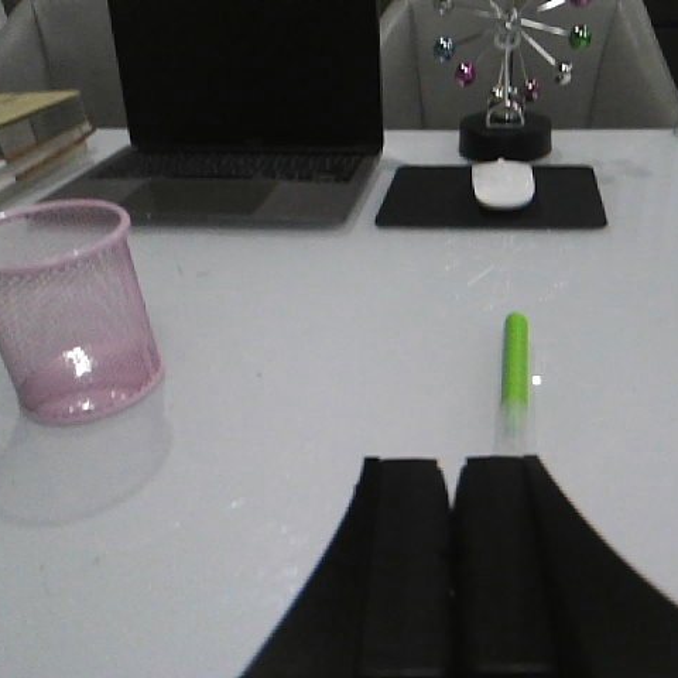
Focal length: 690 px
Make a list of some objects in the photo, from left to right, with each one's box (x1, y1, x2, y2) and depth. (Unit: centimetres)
black laptop: [55, 0, 383, 225], 79.2 cm
black mouse pad: [376, 165, 607, 229], 67.0 cm
colorful ball desk ornament: [431, 0, 592, 161], 75.8 cm
white computer mouse: [472, 158, 535, 210], 64.2 cm
green marker: [496, 312, 530, 455], 41.3 cm

